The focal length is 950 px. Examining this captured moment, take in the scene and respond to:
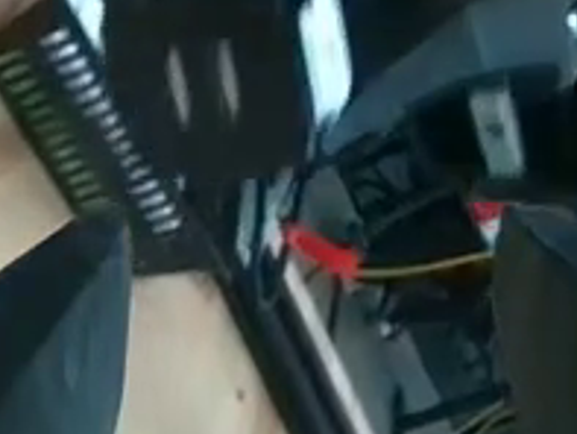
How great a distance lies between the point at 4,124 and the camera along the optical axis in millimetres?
395

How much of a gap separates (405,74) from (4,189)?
0.821 feet

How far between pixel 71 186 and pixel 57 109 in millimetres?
38

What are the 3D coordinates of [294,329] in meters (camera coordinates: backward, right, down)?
(-0.623, 0.003, 0.070)

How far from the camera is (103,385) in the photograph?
91mm

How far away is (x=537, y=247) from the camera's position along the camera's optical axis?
0.10m

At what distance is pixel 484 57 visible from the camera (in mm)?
174

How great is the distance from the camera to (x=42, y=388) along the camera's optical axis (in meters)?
0.07

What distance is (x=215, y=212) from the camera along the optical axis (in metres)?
0.47

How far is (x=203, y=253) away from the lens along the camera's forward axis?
438 mm

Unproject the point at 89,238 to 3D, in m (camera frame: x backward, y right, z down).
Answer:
(-0.095, -0.020, 0.002)

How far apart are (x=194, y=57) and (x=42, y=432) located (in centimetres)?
8.9

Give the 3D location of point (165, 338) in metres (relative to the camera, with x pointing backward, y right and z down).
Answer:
(-0.477, -0.061, 0.058)

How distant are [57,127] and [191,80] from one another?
0.870ft

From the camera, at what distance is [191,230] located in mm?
434

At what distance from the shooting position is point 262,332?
590 mm
